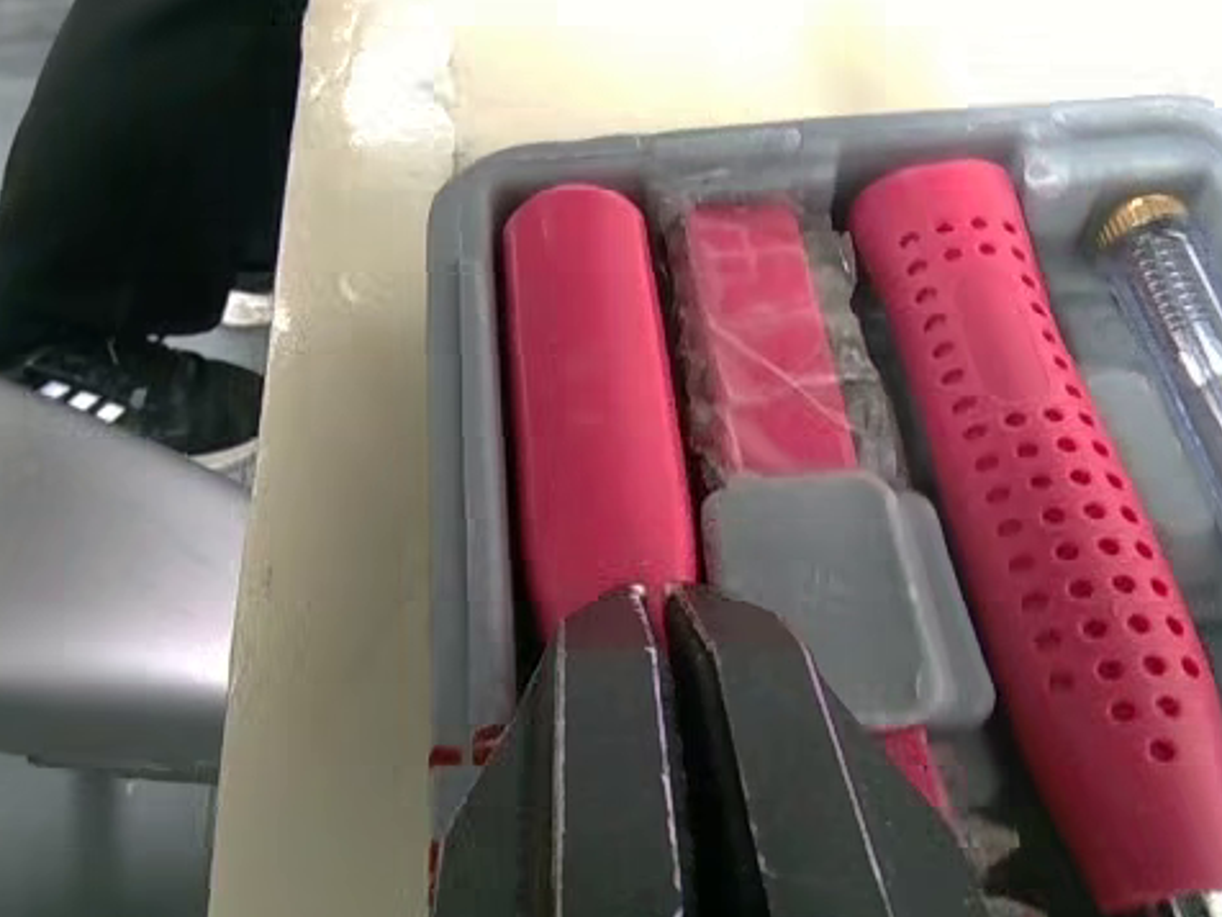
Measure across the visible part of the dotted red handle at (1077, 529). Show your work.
Real span ≈ 2.0 cm
Edge pixels: (961, 570), (1140, 507)
Span in the image = √((1140 − 961)² + (570 − 507)²) = 190 px
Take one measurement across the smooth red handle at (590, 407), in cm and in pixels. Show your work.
Real span ≈ 1.9 cm
Edge pixels: (513, 419), (672, 395)
Span in the image = √((672 − 513)² + (419 − 395)²) = 161 px
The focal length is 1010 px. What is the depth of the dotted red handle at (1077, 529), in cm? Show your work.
Depth = focal length × real span ÷ span in the image = 1010 × 2.0 ÷ 190 = 10.6 cm
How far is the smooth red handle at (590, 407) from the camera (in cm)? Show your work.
Depth = focal length × real span ÷ span in the image = 1010 × 1.9 ÷ 161 = 11.9 cm
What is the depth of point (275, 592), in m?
0.12
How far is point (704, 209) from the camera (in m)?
0.13
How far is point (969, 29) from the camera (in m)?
0.17
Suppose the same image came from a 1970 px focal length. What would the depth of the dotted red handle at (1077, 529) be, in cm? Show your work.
Depth = focal length × real span ÷ span in the image = 1970 × 2.0 ÷ 190 = 20.7 cm
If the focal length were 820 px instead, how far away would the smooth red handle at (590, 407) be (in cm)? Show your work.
Depth = focal length × real span ÷ span in the image = 820 × 1.9 ÷ 161 = 9.7 cm
